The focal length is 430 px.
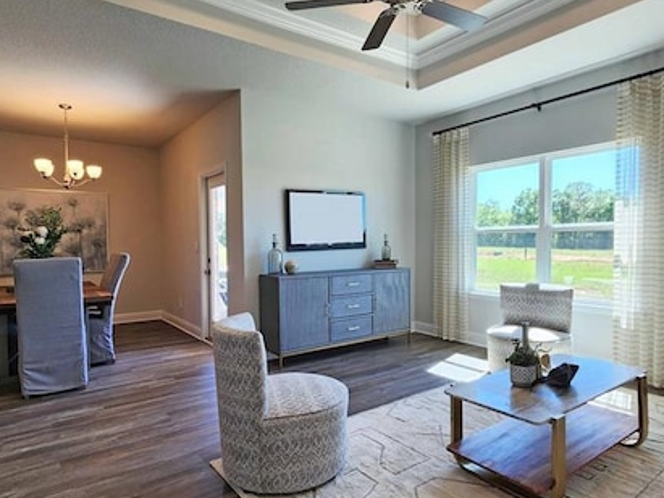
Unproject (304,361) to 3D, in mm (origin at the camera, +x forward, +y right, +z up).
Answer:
(4414, -270, -1154)

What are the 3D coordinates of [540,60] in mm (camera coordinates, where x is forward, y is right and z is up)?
(3480, 1765, 1589)

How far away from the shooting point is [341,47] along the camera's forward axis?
12.3ft

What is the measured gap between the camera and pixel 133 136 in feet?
20.6

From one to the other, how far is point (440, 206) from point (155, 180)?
4630 millimetres

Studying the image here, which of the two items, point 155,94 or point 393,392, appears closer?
point 393,392

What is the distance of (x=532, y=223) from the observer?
437 centimetres

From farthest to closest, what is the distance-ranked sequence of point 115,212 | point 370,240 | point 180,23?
point 115,212
point 370,240
point 180,23

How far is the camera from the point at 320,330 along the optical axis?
14.4 feet

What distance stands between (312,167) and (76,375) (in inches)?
116

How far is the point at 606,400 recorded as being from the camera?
306cm

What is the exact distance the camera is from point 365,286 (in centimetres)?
469

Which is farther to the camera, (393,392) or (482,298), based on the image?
(482,298)

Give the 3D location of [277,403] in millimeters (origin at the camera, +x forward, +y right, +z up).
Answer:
(2209, -275, -790)

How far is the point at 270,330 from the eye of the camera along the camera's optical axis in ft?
14.0

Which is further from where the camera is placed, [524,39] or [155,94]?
[155,94]

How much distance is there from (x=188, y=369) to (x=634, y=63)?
4.88m

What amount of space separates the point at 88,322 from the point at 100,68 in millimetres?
2416

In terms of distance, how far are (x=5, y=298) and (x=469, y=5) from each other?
4886 millimetres

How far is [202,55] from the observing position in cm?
346

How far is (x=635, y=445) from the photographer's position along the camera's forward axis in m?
2.43

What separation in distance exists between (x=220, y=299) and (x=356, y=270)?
6.01ft

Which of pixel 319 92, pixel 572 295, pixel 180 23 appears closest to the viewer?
pixel 180 23
